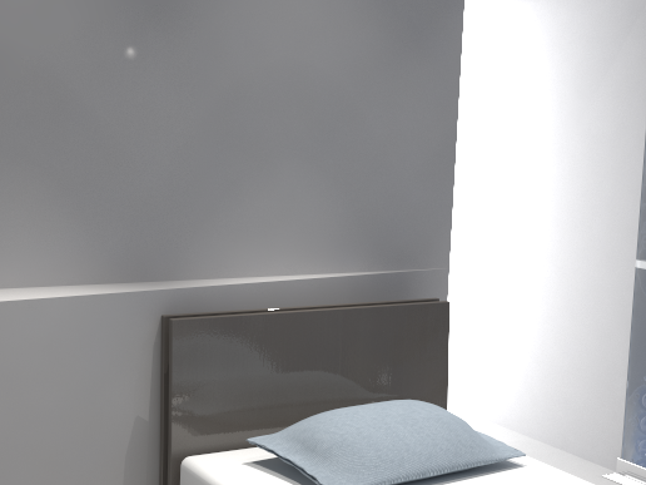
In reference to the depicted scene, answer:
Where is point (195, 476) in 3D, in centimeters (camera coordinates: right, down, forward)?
(-36, 67, 317)

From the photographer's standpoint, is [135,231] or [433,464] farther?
[135,231]

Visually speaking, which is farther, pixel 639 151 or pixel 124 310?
pixel 639 151

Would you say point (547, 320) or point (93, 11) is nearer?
point (93, 11)

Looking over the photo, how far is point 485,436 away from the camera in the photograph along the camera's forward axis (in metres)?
3.42

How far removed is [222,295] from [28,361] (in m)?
0.65

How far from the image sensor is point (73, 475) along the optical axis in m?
3.20

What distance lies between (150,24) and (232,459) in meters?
1.32

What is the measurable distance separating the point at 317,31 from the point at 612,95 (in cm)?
158

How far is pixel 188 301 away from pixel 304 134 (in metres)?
0.70

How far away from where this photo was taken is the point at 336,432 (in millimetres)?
3105

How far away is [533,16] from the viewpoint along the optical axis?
5.03 meters

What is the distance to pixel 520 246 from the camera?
5147 mm

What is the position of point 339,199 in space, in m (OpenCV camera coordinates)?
(0.06, -0.14, 3.77)

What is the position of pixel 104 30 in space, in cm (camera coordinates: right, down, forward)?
(-64, -62, 326)

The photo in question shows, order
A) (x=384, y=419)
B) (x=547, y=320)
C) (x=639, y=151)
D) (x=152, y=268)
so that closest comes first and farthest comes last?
1. (x=384, y=419)
2. (x=152, y=268)
3. (x=639, y=151)
4. (x=547, y=320)

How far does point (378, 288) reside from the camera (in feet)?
12.6

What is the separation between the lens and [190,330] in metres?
3.28

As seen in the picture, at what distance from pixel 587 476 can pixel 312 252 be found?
5.57 feet

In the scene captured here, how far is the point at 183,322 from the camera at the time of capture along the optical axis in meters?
3.27

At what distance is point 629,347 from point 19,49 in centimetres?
276

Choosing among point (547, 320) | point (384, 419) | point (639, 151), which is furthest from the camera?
point (547, 320)

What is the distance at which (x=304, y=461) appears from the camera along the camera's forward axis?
3066 millimetres
